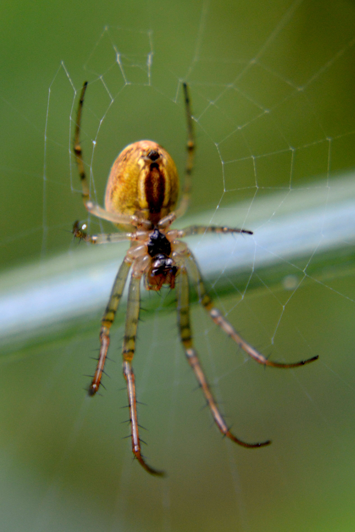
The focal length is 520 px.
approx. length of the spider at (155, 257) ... 2.5 centimetres
